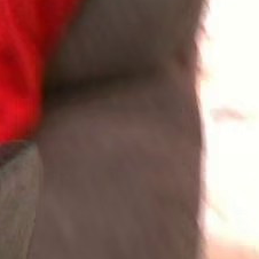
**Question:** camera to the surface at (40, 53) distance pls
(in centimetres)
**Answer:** 45cm

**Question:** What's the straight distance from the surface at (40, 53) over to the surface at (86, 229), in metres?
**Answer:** 0.19m

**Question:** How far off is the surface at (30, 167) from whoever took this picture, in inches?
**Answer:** 4in

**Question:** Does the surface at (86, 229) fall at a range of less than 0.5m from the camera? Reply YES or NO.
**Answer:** YES

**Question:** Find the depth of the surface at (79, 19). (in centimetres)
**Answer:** 45cm

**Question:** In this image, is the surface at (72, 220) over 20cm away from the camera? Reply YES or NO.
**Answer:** YES

